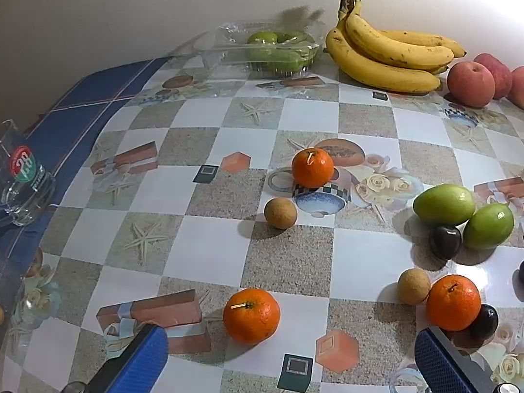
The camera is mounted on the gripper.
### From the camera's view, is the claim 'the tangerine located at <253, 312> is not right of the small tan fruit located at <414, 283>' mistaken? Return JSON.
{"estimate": "no"}

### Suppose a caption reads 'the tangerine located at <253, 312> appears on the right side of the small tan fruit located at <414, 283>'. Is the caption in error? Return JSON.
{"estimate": "yes"}

